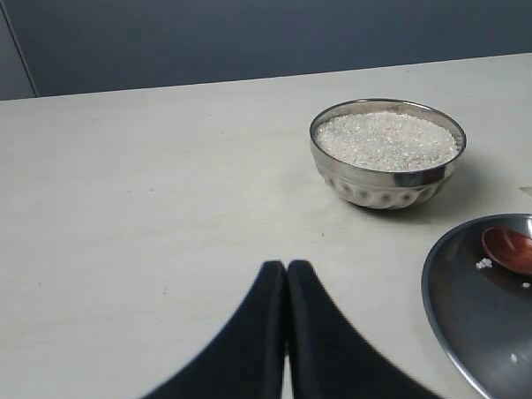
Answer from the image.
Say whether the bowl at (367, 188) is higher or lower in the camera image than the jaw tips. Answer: higher
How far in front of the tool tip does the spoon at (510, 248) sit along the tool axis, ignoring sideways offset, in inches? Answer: 8.0
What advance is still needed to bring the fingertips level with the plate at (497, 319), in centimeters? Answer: 15.1
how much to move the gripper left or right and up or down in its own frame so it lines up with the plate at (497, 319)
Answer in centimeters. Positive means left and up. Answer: -14.9, -12.7
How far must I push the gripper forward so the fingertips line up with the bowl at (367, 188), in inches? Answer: 9.0
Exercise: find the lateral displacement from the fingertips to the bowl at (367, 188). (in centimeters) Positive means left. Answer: -6.9
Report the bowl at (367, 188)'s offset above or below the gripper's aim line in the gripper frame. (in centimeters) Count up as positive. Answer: -6.0
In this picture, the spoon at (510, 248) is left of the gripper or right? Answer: right
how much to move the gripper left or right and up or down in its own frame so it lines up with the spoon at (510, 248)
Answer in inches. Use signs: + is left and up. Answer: -7.1, -4.0
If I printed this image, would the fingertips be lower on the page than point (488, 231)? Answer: yes
